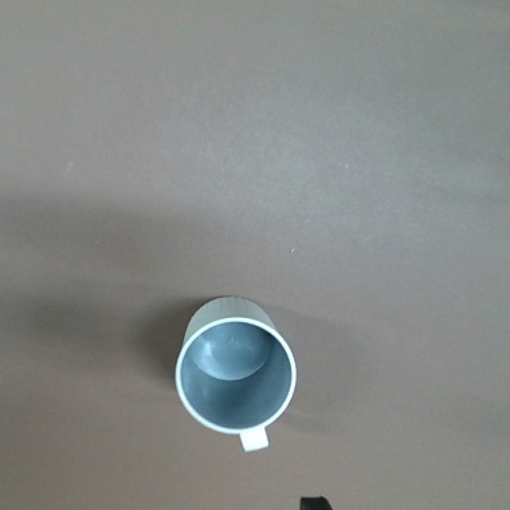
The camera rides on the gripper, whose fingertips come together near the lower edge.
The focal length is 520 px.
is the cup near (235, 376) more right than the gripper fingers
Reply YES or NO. YES
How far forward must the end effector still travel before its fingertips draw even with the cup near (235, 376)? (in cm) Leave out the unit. 27.4
